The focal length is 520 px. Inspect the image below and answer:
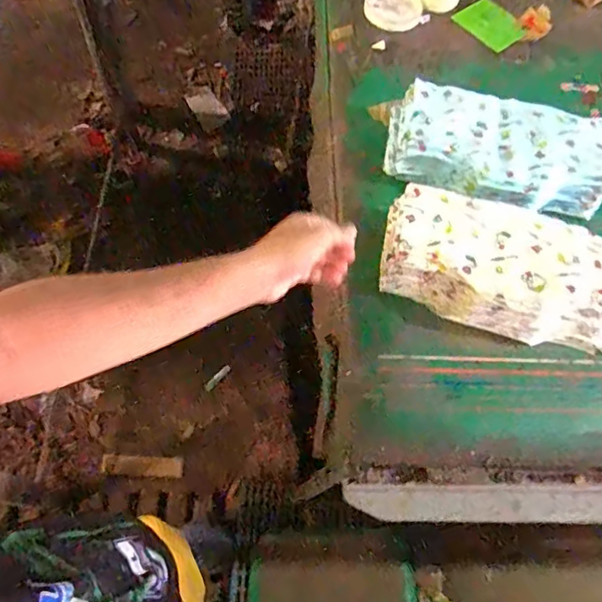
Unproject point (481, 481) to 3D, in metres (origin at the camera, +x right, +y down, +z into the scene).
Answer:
(0.205, 0.206, 0.592)

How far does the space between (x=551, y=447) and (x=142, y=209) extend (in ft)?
5.043

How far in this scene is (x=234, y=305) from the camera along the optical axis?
522mm

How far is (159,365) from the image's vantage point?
60.57 inches

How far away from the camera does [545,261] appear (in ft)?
2.066

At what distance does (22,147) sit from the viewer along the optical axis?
69.99 inches

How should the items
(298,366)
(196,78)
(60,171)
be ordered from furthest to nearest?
(196,78)
(60,171)
(298,366)

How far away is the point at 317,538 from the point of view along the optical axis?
1338 millimetres

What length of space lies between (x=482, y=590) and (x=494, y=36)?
1237 millimetres

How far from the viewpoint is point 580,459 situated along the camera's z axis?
0.610m

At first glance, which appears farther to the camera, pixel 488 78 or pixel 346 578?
pixel 346 578

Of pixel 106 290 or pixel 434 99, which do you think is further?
pixel 434 99

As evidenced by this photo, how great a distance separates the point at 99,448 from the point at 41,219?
794mm

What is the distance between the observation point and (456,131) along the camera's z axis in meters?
0.709

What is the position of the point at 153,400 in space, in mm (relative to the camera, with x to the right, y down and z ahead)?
(-434, 291, 1501)

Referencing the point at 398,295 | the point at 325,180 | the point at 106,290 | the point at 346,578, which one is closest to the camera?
the point at 106,290

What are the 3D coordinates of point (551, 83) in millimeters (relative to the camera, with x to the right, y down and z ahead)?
(396, -344, 865)

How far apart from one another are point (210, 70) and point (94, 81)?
0.433 metres

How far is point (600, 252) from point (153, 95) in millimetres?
1756

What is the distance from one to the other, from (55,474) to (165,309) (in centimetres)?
110.0

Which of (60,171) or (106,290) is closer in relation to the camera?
(106,290)

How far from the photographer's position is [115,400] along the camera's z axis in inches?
58.07

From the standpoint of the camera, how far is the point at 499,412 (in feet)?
2.047
